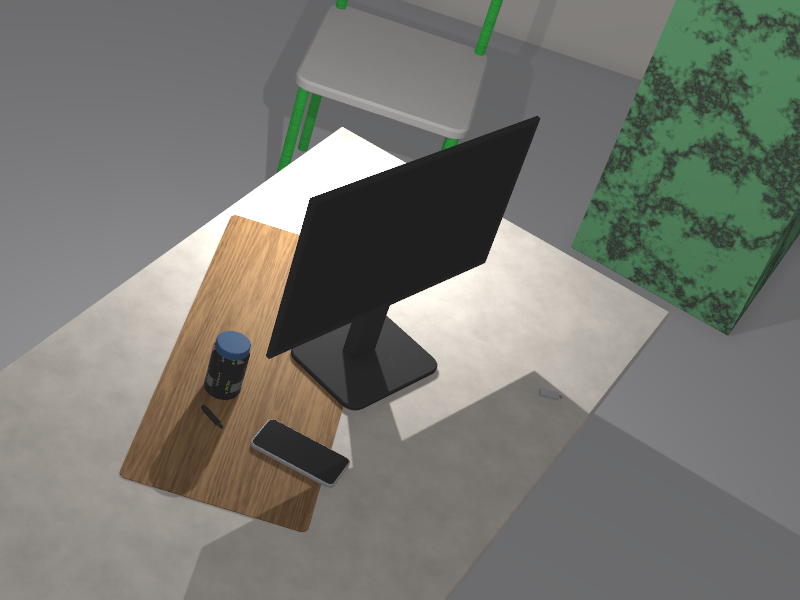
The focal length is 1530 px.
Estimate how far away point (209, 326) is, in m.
2.577
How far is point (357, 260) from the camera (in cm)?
236.8
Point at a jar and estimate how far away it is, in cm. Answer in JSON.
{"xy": [227, 365], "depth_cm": 239.8}
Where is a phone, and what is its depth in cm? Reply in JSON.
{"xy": [300, 453], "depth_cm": 239.8}
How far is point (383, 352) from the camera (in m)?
2.626
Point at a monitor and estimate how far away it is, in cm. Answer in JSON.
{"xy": [391, 261], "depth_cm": 244.8}
